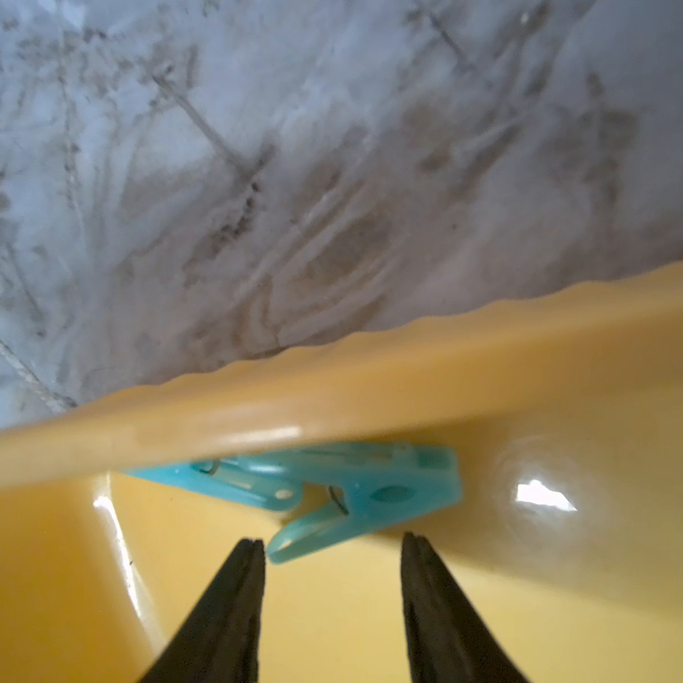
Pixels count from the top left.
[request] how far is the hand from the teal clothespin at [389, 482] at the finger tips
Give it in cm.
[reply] 2.3 centimeters
